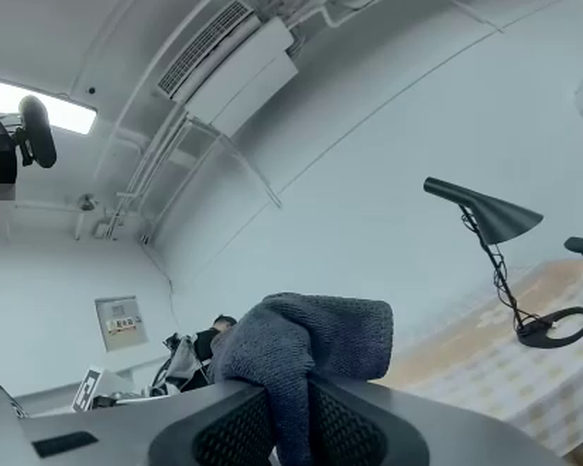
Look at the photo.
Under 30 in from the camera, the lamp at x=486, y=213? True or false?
True.
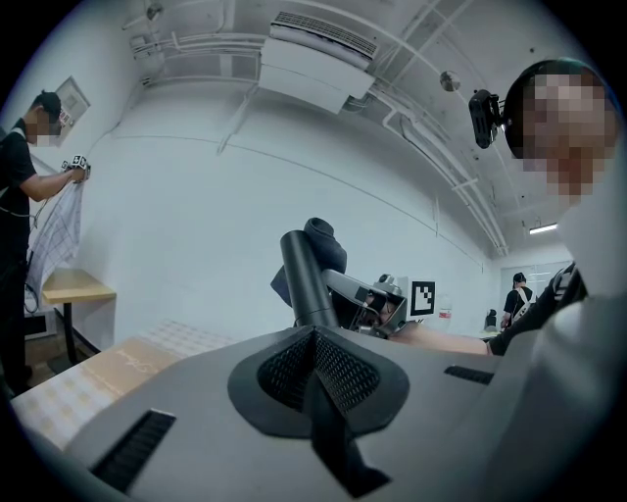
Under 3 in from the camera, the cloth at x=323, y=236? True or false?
False.
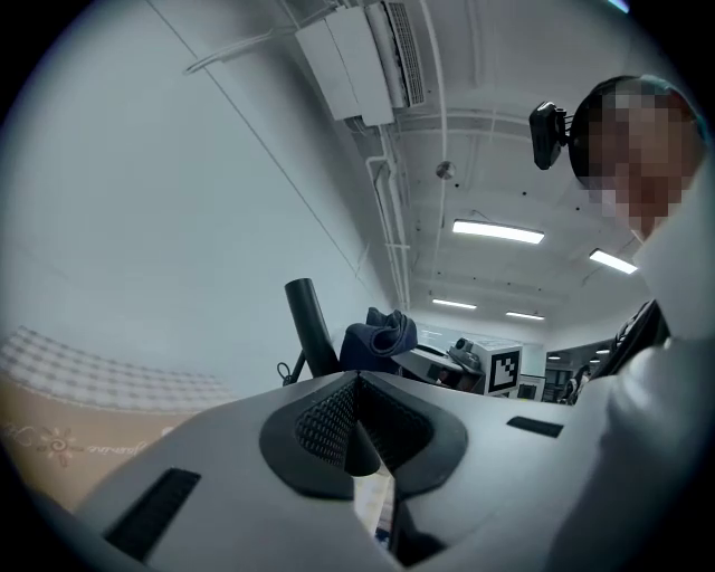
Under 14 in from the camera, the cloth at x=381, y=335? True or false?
True.
